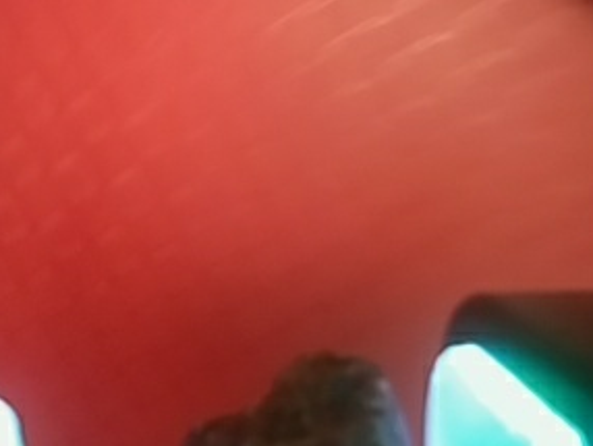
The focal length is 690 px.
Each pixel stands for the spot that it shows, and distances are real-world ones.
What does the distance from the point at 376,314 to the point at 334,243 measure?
14 mm

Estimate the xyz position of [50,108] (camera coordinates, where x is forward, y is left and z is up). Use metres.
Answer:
(0.118, 0.044, 0.020)

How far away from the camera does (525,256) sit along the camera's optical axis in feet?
0.407

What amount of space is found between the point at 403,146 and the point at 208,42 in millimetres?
39

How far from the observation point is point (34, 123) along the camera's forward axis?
11.8 centimetres

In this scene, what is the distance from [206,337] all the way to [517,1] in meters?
0.080

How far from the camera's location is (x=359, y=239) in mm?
123

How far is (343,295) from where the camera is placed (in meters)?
0.124

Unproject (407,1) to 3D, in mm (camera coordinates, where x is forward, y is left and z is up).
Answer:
(118, -20, 38)

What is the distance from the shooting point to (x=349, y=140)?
121 millimetres

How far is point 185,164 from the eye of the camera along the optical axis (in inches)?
4.73

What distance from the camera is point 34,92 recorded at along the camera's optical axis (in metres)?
0.117

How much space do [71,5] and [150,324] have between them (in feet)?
0.193

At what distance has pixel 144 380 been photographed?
0.124 meters

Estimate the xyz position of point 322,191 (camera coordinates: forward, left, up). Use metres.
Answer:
(0.122, -0.005, 0.005)

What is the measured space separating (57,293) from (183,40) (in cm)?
5.1

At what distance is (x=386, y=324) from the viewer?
0.408 feet

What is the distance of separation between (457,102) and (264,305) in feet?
0.161
